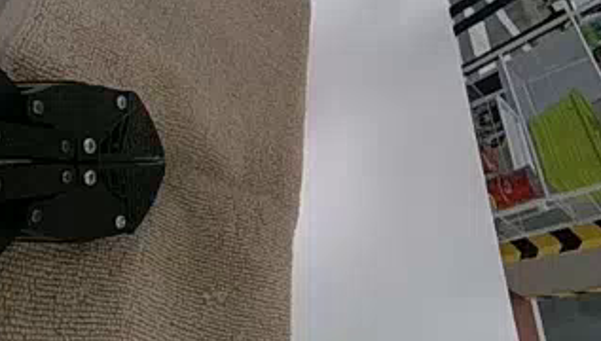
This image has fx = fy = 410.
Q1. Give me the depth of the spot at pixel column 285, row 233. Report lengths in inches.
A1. 9.0 in

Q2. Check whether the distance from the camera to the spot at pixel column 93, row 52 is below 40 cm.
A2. Yes

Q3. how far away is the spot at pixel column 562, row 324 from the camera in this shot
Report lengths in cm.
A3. 301.7 cm

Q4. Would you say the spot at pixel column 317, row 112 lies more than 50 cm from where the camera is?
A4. No

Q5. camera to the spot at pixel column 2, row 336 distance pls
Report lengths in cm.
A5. 14.0 cm

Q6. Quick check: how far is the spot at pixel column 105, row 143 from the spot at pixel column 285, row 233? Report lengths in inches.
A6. 4.2 in

